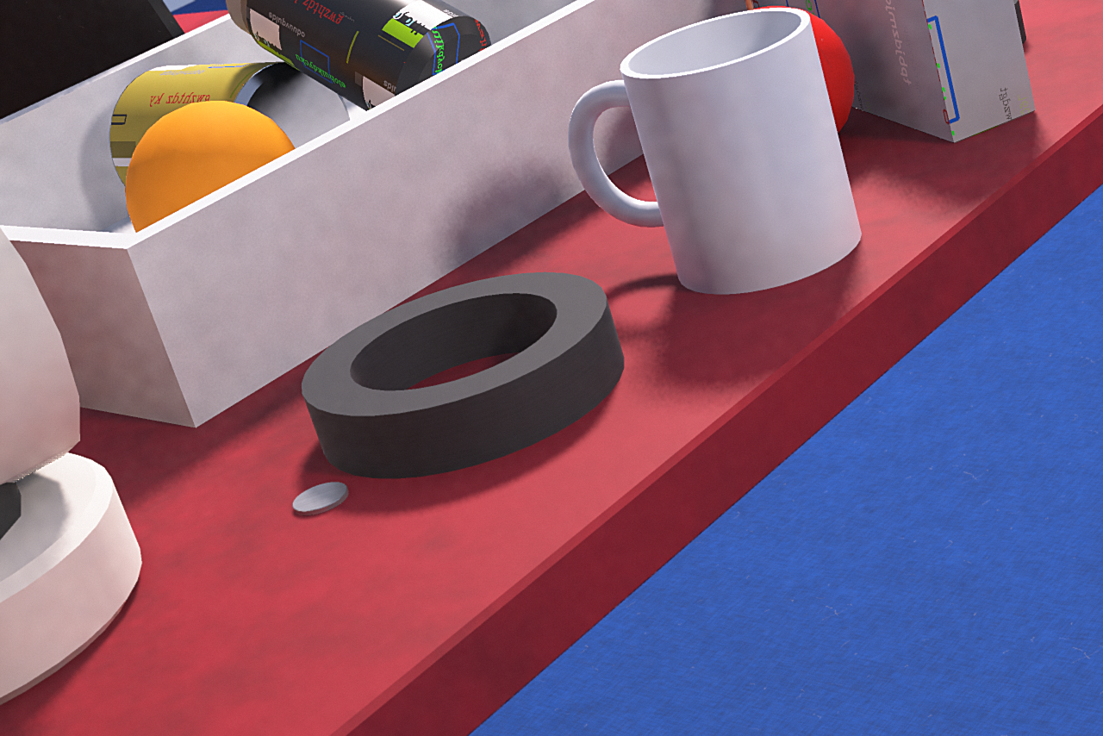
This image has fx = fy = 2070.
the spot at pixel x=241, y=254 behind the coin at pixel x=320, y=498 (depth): 0.11 metres
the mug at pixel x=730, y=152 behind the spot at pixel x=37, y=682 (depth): 0.11 metres
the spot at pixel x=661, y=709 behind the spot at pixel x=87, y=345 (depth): 1.12 metres
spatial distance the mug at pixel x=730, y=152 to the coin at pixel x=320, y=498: 0.19 metres
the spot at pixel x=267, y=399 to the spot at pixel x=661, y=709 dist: 1.20 metres
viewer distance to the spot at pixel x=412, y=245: 0.85 metres
